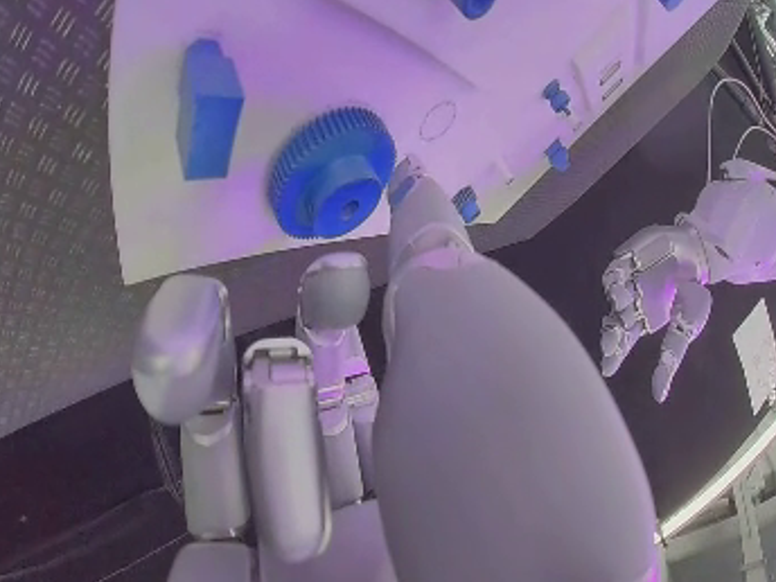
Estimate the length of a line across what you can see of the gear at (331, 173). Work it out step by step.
Actual size ≈ 5.6 cm
Opposite edges: (280, 225), (382, 123)
Size in the image = √((382 - 280)² + (225 - 123)²) = 144 px
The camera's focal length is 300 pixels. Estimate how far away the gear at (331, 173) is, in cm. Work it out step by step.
Distance = focal length · actual size / size in the image = 300 · 5.6 / 144 = 11.7 cm
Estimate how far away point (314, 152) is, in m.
0.105
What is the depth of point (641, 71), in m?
0.231
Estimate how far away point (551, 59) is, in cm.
15.3
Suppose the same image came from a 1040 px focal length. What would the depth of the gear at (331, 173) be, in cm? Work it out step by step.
Distance = focal length · actual size / size in the image = 1040 · 5.6 / 144 = 40.4 cm
